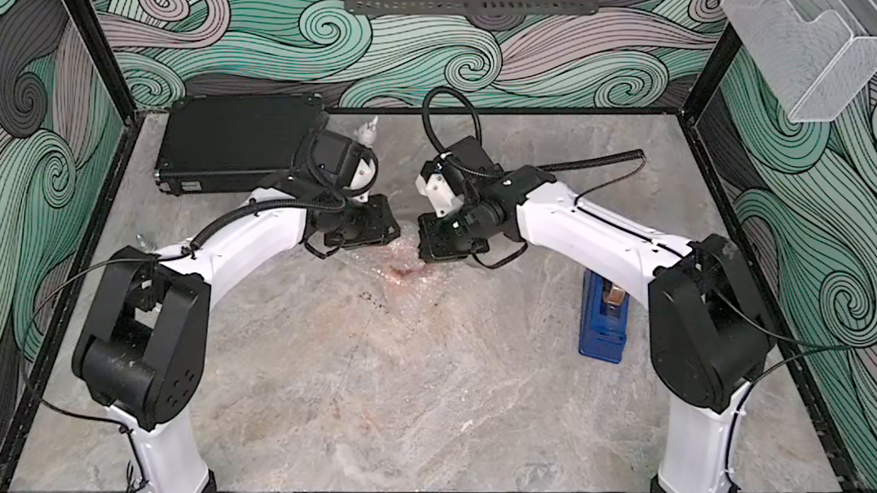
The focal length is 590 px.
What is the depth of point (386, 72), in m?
1.21
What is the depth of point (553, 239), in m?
0.62
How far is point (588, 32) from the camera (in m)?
1.14
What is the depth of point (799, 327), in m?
0.96
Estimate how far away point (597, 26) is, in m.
1.12
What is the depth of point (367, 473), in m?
0.80
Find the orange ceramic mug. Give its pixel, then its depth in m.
(398, 270), 0.882 m
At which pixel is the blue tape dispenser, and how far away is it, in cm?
(602, 333), 85.8 cm
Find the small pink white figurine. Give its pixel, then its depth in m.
(366, 134), 1.098 m
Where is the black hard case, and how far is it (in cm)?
(218, 133), 113.4 cm
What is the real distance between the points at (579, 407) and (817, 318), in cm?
42.0
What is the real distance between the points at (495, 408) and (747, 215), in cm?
62.7
